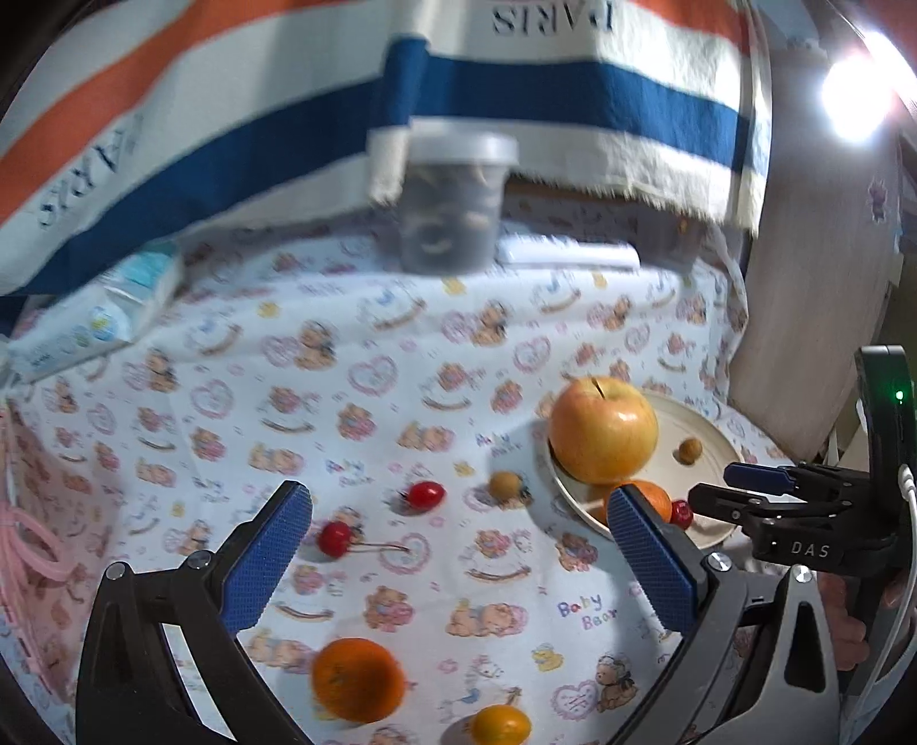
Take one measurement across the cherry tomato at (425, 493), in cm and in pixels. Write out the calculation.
Real span ≈ 2.6 cm
Endpoints: (412, 507), (437, 482)
Span in pixels = √((437 − 412)² + (507 − 482)²) = 35 px
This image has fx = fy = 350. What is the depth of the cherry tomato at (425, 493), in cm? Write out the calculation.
Depth = focal length × real span ÷ span in pixels = 350 × 2.6 ÷ 35 = 26.0 cm
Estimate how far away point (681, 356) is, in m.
0.345
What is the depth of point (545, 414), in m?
0.334
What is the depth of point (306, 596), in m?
0.185
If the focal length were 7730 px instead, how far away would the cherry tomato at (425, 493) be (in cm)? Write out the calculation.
Depth = focal length × real span ÷ span in pixels = 7730 × 2.6 ÷ 35 = 574.2 cm
